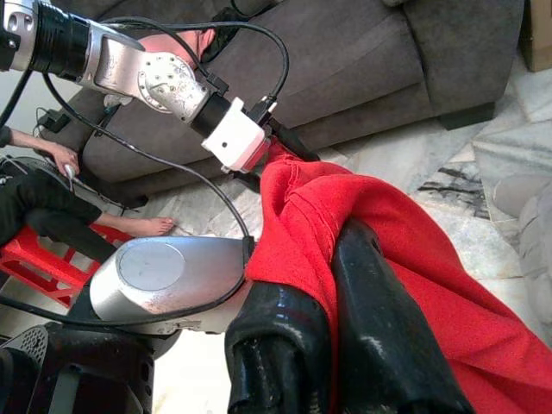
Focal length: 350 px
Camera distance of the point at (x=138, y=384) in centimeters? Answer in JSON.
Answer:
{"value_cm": 25.3}
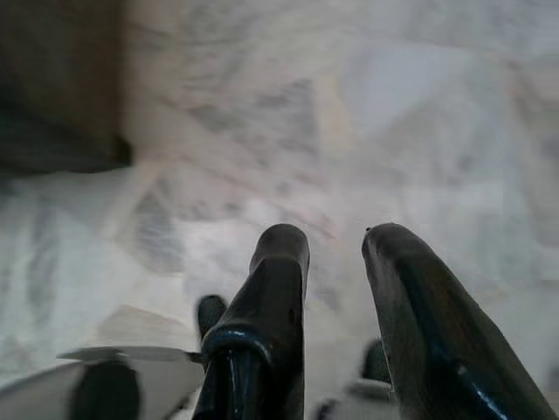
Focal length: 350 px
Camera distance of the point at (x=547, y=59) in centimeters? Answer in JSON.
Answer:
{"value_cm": 76.4}
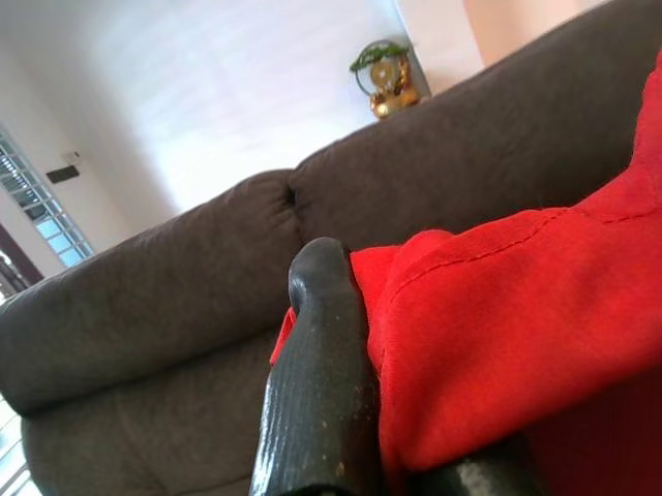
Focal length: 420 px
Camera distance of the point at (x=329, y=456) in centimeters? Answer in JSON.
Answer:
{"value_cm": 5.2}
